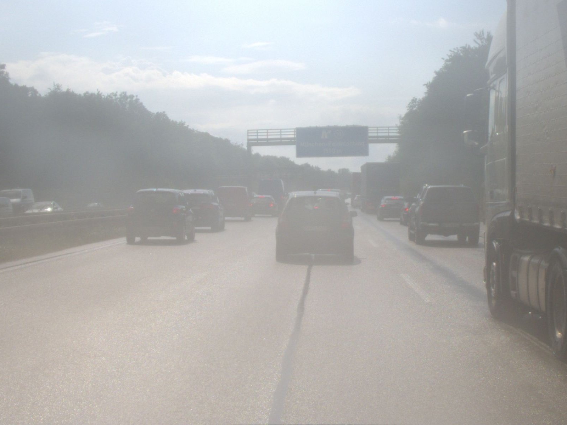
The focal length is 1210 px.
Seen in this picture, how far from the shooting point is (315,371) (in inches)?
414

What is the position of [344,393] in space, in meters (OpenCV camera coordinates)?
(0.47, 1.39, 9.39)

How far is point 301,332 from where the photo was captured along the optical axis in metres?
13.3

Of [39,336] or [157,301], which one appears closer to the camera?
[39,336]

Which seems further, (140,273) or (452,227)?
(452,227)

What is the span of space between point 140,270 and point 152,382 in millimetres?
14498

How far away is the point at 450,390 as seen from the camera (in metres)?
9.63

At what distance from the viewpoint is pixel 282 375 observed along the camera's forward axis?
1017cm

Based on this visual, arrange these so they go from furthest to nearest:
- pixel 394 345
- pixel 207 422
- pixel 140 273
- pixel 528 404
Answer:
pixel 140 273 → pixel 394 345 → pixel 528 404 → pixel 207 422

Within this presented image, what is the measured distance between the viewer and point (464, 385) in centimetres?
971

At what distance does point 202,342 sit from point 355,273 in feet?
37.0

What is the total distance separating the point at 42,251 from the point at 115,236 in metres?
9.53

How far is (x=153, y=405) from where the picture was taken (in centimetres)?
890

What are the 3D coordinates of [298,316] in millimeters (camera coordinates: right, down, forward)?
(194, 1295, 15231)

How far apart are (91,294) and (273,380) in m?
8.65

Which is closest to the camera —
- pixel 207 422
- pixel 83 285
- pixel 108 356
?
pixel 207 422

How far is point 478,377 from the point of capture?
10002 millimetres

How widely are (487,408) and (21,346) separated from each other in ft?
17.8

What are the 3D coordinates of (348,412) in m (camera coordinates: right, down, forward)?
(0.45, 1.38, 8.43)

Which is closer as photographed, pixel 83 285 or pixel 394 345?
pixel 394 345

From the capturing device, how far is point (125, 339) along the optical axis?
12.4 m

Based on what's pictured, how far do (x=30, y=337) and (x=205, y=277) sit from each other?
919 centimetres

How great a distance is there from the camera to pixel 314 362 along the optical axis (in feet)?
35.7
